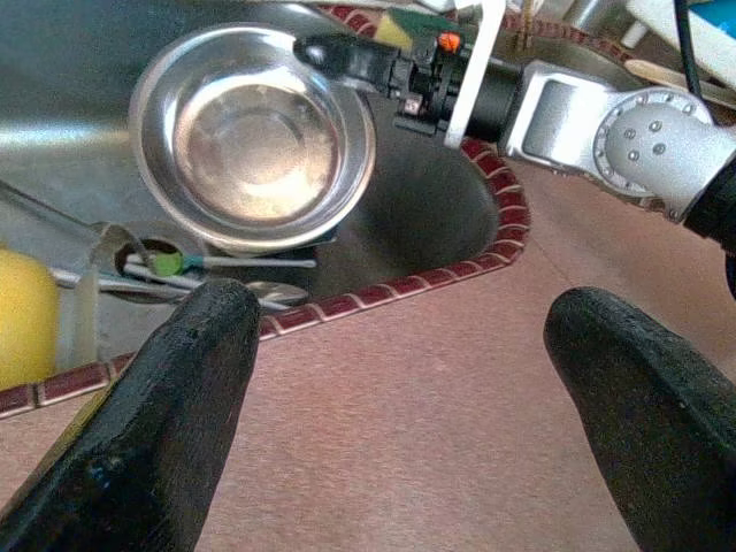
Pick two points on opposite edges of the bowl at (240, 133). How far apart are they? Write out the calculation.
True size ≈ 14.0 cm
Edges: (157, 58), (337, 221)
Size in pixels = √((337 − 157)² + (221 − 58)²) = 243 px
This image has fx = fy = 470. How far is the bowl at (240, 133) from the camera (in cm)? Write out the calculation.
Distance = focal length × true size ÷ size in pixels = 470 × 14.0 ÷ 243 = 27.1 cm
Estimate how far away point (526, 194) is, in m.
0.302
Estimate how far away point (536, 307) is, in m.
0.234
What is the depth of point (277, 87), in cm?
29.8
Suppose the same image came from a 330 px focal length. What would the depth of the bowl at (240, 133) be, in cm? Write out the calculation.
Distance = focal length × true size ÷ size in pixels = 330 × 14.0 ÷ 243 = 19.0 cm
